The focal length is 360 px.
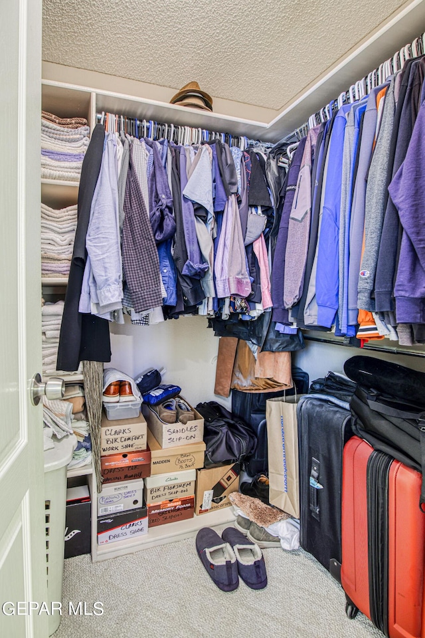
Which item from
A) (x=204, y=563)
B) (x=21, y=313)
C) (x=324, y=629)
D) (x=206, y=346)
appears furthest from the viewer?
(x=206, y=346)

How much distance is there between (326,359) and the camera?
2143mm

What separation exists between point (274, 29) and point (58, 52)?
106cm

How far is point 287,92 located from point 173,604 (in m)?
2.65

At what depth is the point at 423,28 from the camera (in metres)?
1.26

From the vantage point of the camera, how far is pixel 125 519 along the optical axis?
1772 mm

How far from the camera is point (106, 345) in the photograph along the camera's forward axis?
1.54 metres

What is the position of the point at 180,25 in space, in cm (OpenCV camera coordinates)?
(-14, -129, 156)

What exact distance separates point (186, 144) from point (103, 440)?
5.00 ft

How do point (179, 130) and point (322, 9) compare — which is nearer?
point (322, 9)

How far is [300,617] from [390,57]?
2.23 metres

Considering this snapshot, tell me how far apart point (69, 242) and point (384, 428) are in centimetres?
148

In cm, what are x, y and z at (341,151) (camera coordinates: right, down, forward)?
(50, -65, 138)

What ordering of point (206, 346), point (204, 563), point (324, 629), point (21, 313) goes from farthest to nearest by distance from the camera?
point (206, 346), point (204, 563), point (324, 629), point (21, 313)

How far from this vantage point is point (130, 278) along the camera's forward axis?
56.9 inches

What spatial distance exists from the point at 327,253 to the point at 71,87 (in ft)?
4.25

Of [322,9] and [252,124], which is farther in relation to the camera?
[252,124]

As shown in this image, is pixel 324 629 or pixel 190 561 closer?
pixel 324 629

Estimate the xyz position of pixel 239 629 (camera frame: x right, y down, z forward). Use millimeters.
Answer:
(102, 1176, 1351)

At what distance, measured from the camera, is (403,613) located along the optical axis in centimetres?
120

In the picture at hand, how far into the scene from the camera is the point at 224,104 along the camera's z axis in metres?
2.21

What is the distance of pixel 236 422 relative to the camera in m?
2.24

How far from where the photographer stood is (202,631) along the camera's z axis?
1.34 m
